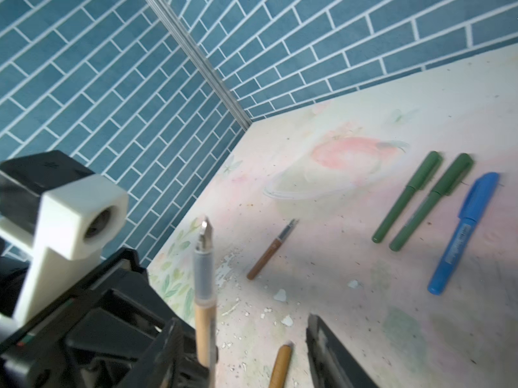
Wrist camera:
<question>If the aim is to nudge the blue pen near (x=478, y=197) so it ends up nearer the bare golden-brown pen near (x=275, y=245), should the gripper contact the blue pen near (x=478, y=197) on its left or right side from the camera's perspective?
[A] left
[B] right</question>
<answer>B</answer>
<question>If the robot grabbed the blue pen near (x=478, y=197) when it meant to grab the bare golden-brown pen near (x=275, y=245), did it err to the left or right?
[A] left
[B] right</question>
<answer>B</answer>
